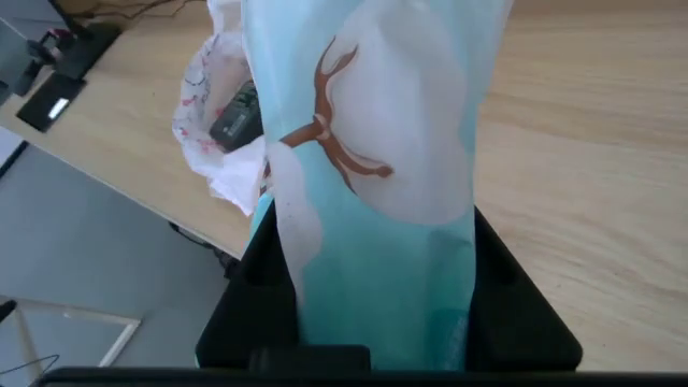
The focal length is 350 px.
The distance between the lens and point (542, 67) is 0.360 m.
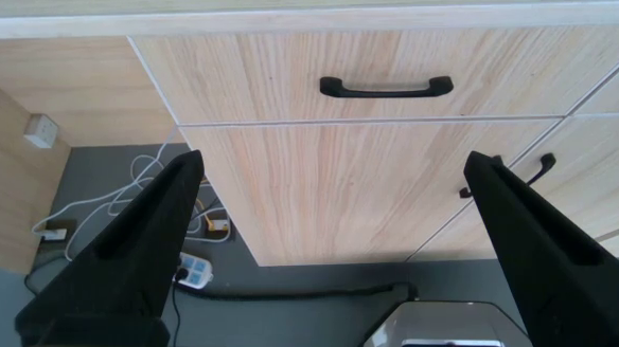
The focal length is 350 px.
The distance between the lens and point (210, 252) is 1.092 m.
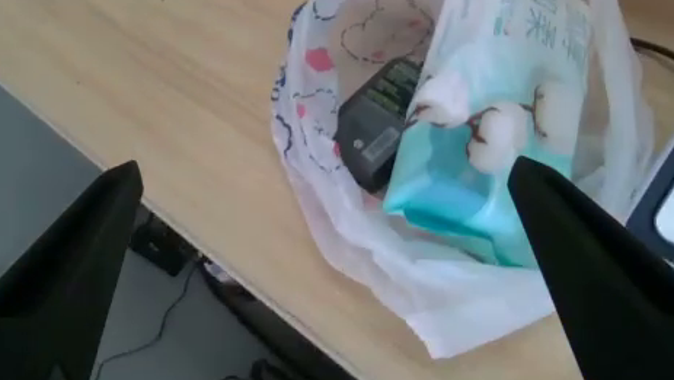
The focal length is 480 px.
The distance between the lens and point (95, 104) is 0.500 m.
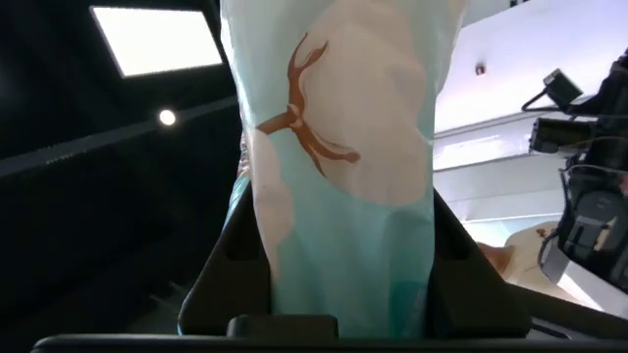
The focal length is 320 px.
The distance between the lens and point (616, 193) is 0.384 m.
